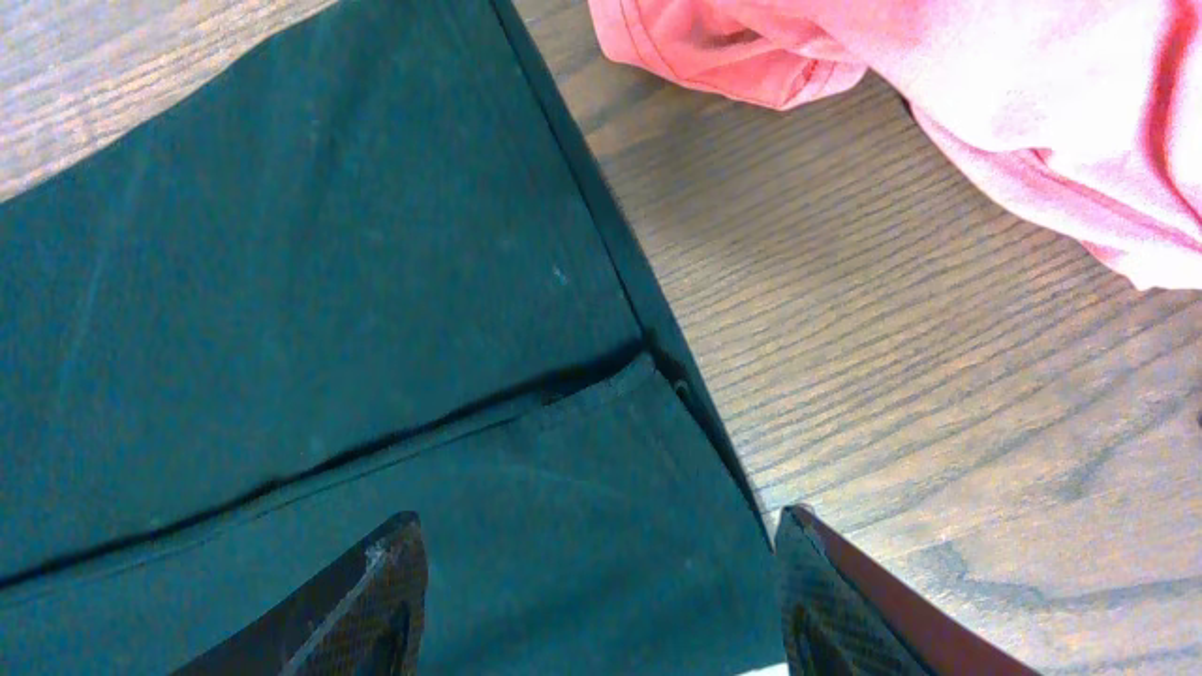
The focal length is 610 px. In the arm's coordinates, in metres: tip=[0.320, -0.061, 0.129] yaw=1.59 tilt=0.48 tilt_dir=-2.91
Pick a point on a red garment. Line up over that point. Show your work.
Red garment: at (1048, 87)
Spot straight below the gripper: (636, 442)
Error right in the picture ≈ 0.131 m
Error up in the picture ≈ 0.117 m
Picture right, in the arm's axes = (cos(yaw), sin(yaw)) = (cos(1.59), sin(1.59)) = (-0.019, 1.000)
Picture up, in the arm's axes = (-sin(yaw), cos(yaw)) = (-1.000, -0.019)
Move = error right × picture right + error up × picture up = 0.131 × (-0.019, 1.000) + 0.117 × (-1.000, -0.019) = (-0.119, 0.129) m
New position = tip + move = (0.320, -0.061) + (-0.119, 0.129) = (0.201, 0.068) m
Distance to move = √((-0.119)² + 0.129²) = 0.176 m
Lined up already (within 0.02 m)? 0.176 ≥ 0.02, so no
